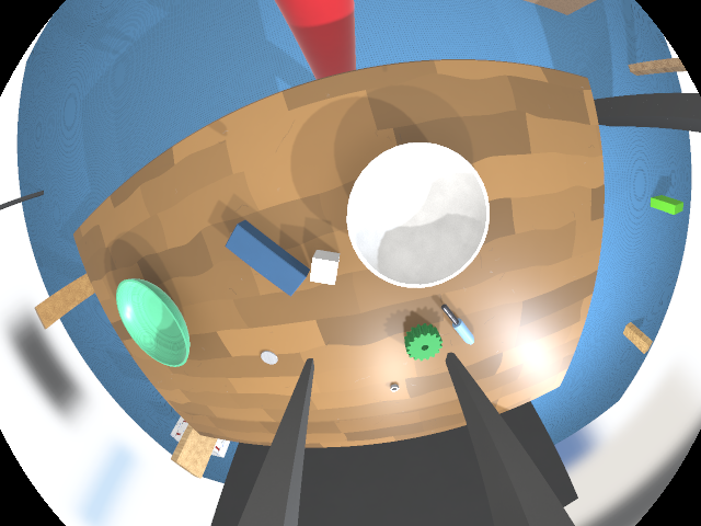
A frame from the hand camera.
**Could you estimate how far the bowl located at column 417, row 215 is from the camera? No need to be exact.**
20 cm

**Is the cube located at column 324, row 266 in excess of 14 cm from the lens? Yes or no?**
yes

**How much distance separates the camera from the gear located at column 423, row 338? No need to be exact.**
23 cm

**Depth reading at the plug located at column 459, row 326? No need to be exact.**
23 cm

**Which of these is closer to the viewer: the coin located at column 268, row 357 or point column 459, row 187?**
point column 459, row 187

